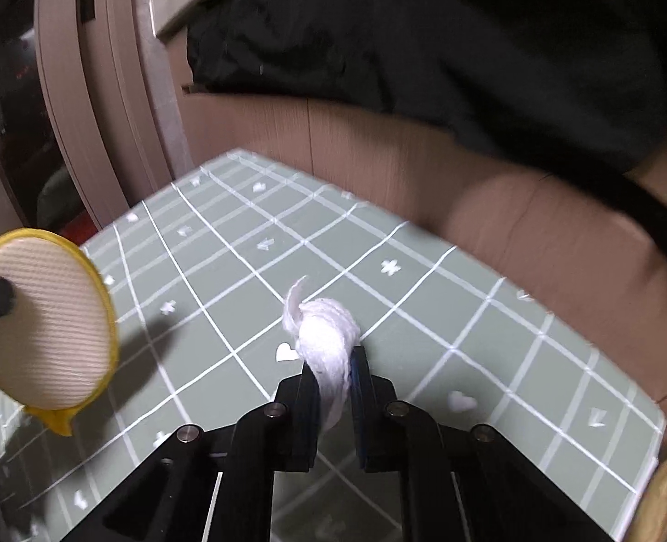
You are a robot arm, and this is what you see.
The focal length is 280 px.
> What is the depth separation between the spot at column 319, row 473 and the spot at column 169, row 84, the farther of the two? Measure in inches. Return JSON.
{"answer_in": 14.3}
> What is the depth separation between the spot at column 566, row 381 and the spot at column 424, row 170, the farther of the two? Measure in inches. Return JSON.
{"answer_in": 3.2}
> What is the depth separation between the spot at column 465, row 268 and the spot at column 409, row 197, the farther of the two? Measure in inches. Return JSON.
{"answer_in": 1.2}
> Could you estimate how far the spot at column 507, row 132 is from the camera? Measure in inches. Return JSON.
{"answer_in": 5.2}
